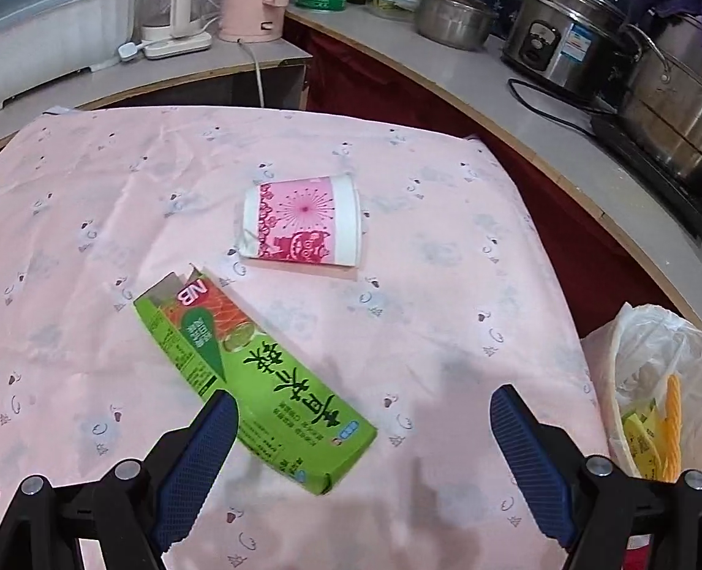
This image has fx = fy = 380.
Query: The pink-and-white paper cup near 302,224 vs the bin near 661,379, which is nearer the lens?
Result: The pink-and-white paper cup
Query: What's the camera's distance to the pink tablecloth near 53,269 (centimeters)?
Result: Approximately 23.4 centimeters
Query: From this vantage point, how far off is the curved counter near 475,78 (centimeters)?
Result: Approximately 55.6 centimeters
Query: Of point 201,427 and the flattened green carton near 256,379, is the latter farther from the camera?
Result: Yep
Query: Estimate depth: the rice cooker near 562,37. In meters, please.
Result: Approximately 0.534 meters
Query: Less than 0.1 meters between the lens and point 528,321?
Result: Nope
